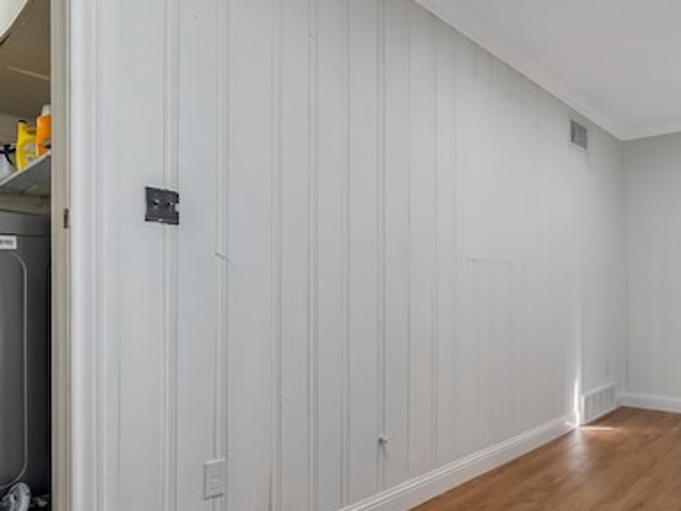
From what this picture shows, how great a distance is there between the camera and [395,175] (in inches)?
104

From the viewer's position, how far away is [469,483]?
2.95 m

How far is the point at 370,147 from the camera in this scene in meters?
2.54

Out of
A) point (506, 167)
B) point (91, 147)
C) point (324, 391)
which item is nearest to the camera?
point (91, 147)

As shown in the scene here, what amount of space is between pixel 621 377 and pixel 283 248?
430cm

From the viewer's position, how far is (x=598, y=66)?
3680 mm

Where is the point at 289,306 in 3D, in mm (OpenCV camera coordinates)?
(-197, 207, 2158)

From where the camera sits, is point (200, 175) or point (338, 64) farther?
point (338, 64)

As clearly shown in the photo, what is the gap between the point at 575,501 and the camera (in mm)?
2667

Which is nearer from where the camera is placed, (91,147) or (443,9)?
(91,147)

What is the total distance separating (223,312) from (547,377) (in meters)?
2.78

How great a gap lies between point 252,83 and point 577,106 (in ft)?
10.8

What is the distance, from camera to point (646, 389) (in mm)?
4912

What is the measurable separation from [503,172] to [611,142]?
2276 millimetres

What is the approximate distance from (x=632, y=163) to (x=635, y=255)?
936 mm

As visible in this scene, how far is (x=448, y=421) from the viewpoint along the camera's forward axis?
2.88 metres

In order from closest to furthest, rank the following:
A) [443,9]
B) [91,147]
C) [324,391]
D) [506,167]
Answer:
1. [91,147]
2. [324,391]
3. [443,9]
4. [506,167]

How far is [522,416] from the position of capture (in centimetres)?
351

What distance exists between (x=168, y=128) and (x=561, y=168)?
10.7 ft

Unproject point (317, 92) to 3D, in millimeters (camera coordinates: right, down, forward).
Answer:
(-88, -690, 2316)

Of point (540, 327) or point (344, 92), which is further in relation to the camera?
point (540, 327)

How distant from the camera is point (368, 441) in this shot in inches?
95.7

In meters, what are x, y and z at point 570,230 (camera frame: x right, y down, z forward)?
(1.89, -0.20, 4.20)
